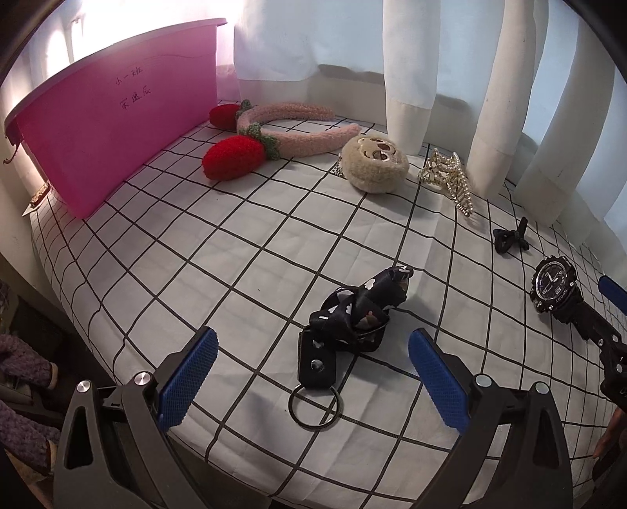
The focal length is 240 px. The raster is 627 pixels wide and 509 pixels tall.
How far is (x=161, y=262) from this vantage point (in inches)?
6.66

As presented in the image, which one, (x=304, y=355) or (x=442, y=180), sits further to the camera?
(x=442, y=180)

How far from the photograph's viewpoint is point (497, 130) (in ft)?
0.57

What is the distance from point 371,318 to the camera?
0.409 feet

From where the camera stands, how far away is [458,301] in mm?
159

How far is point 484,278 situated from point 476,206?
105 mm

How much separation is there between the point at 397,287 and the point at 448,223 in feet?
0.40

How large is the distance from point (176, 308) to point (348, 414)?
132 millimetres

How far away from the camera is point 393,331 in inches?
5.72

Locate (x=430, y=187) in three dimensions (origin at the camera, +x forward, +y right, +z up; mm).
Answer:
(241, 132, 84)

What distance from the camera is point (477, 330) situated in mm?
146

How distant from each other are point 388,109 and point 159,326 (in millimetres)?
340

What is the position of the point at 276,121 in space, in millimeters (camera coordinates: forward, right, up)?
(322, -58, 216)

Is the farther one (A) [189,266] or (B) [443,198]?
(B) [443,198]

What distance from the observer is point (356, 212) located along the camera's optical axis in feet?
0.67

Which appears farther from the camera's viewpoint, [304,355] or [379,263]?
[379,263]

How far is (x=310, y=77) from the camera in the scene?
299mm
